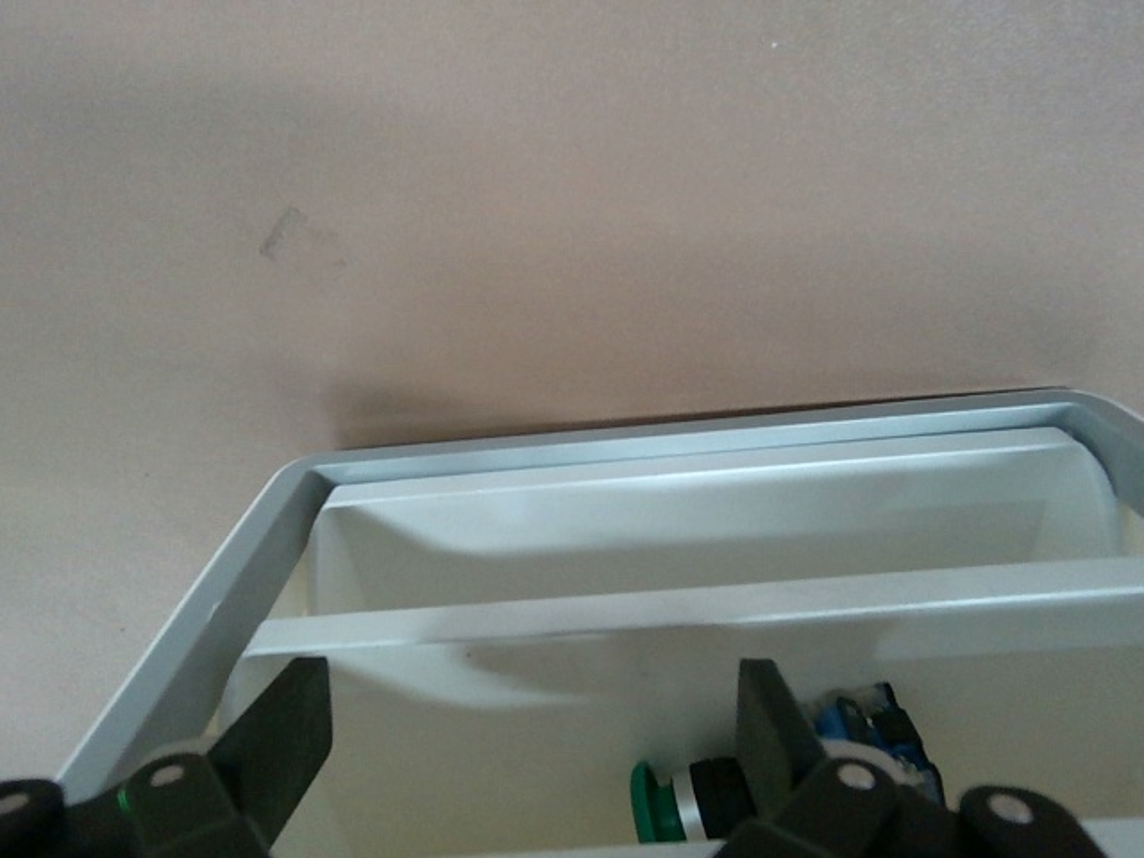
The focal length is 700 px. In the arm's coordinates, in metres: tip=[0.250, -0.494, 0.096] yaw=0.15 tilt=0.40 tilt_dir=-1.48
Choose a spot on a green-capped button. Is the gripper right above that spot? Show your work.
Green-capped button: at (678, 798)
Where the gripper would land: (538, 656)
Offset right in the picture ≈ 0.038 m
Offset up in the picture ≈ -0.046 m
Picture right, in the arm's axes = (cos(yaw), sin(yaw)) = (cos(0.15), sin(0.15)) = (0.989, 0.149)
Picture up, in the arm's axes = (-sin(yaw), cos(yaw)) = (-0.149, 0.989)
Move = offset right * picture right + offset up * picture up = 0.038 * (0.989, 0.149) + (-0.046) * (-0.149, 0.989) = (0.044, -0.040) m
Goal = tip + move = (0.250, -0.494) + (0.044, -0.040) = (0.294, -0.534) m
Length of the move = sqrt(0.044^2 + (-0.040)^2) = 0.059 m
Lined up (within 0.02 m)? 0.059 >= 0.02, so no
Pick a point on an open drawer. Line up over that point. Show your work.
Open drawer: at (270, 538)
Where the gripper would land: (538, 656)
Offset right in the picture ≈ -0.084 m
Offset up in the picture ≈ 0.009 m
Picture right, in the arm's axes = (cos(yaw), sin(yaw)) = (cos(0.15), sin(0.15)) = (0.989, 0.149)
Picture up, in the arm's axes = (-sin(yaw), cos(yaw)) = (-0.149, 0.989)
Move = offset right * picture right + offset up * picture up = -0.084 * (0.989, 0.149) + 0.009 * (-0.149, 0.989) = (-0.084, -0.004) m
Goal = tip + move = (0.250, -0.494) + (-0.084, -0.004) = (0.166, -0.498) m
Length of the move = sqrt((-0.084)^2 + (-0.004)^2) = 0.084 m
Already lined up (within 0.02 m)? 0.084 >= 0.02, so no
